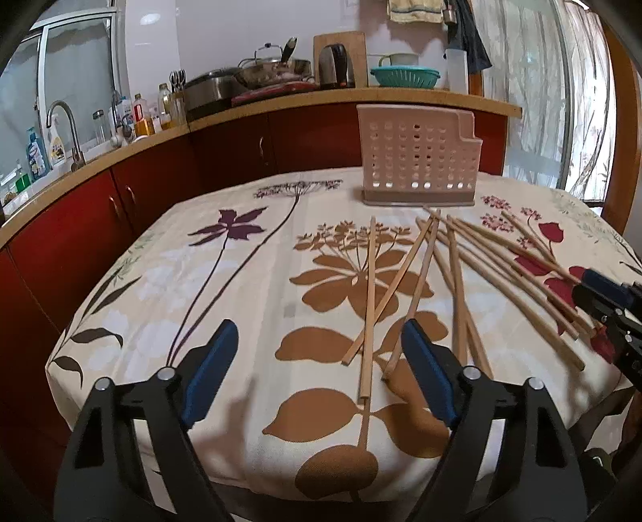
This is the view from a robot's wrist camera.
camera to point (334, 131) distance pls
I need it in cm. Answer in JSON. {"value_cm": 66.2}
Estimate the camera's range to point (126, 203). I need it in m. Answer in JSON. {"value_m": 0.575}
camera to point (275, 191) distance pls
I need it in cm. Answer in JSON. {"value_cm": 44.5}
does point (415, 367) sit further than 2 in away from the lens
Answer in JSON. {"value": true}
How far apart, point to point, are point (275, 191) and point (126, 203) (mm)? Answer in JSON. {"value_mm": 528}
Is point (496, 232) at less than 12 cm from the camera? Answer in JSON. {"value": false}
